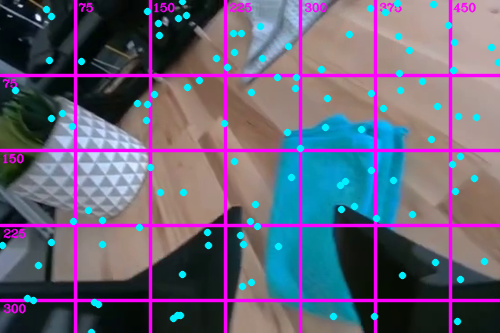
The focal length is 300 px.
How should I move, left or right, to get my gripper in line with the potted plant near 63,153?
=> left
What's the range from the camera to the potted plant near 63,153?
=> 12.6 in
